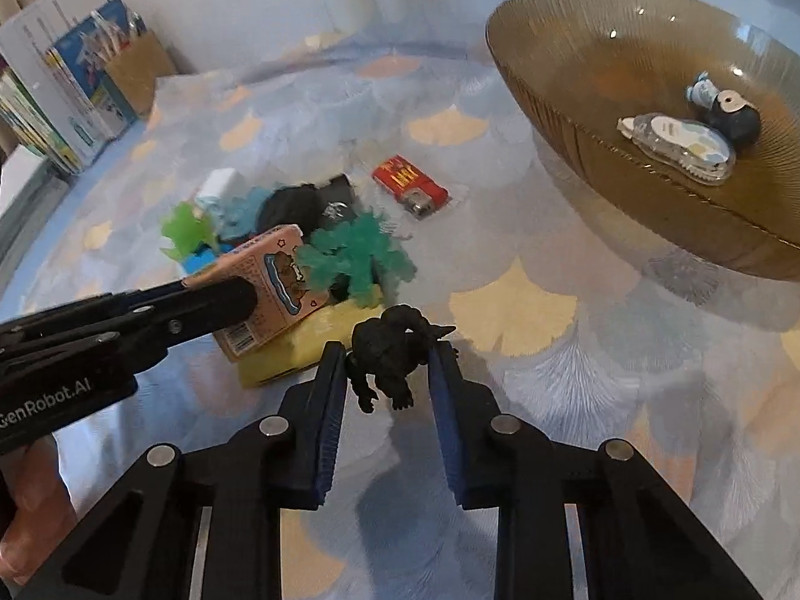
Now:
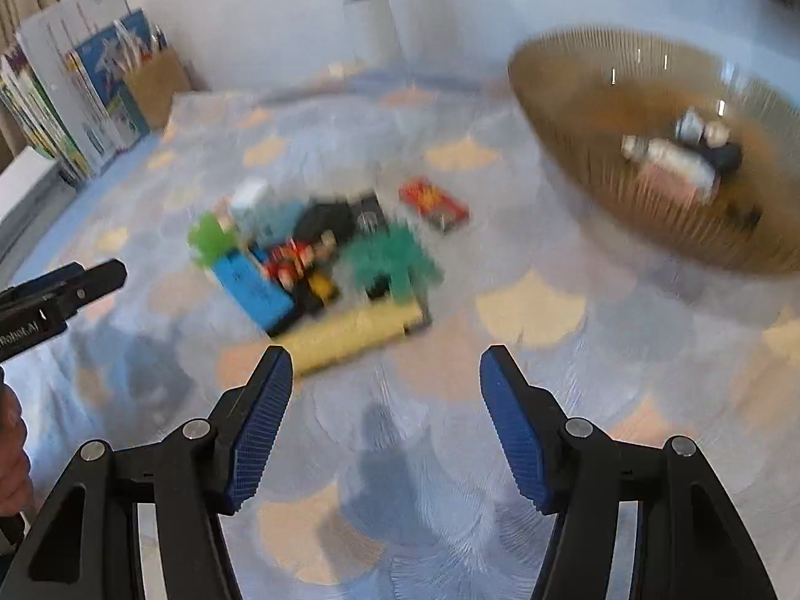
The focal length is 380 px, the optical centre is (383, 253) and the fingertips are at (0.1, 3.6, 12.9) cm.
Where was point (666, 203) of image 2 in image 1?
[671, 186]
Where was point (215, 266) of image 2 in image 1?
[185, 261]
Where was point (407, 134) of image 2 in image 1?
[387, 106]
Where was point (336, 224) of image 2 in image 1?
[301, 211]
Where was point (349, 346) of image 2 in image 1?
[306, 351]
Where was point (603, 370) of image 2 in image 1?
[593, 382]
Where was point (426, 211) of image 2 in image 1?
[400, 195]
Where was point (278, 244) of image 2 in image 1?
[242, 236]
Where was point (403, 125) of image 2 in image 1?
[382, 97]
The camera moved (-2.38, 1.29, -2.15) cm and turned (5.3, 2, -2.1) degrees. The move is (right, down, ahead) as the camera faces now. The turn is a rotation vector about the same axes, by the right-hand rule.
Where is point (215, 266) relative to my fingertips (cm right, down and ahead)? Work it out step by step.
In image 1: (185, 261)
Lens distortion: too large to triangulate
Depth ≈ 23.5 cm
Right of the camera ≈ -11.1 cm
Down from the camera ≈ 0.9 cm
Offset = (right, down, depth) - fingertips = (-11.1, 0.9, 23.5) - (0.1, 3.6, 12.9) = (-11.2, -2.7, 10.6) cm
Between the fingers? no
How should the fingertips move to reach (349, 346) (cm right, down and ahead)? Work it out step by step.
In image 1: (306, 351)
Lens distortion: small
Without the rotation = (306, 351) rotated by (-5.3, -2, 2.1) degrees = (285, 387)
Disparity in x = 285 - 349 = -64 px
Pixels from centre = 285 - 383 = -98 px
Depth = (focal length · move right - pixels from centre · move ahead) / disparity = (380 · (-2.38) - (-98) · (-2.15)) / (-64) = (-904.4 - 210.7) / (-64) = -1115.1 / (-64) = 17.4 cm
Right of the camera = (x - centre x) · depth / focal length = (349 - 383) · 17.4 / 380 = -1.6 cm
Down from the camera = (y - centre y) · depth / focal length = (346 - 253) · 17.4 / 380 = 4.3 cm
Offset = (right, down, depth) - fingertips = (-1.6, 4.3, 17.4) - (0.1, 3.6, 12.9) = (-1.7, 0.7, 4.5) cm
Between the fingers? no
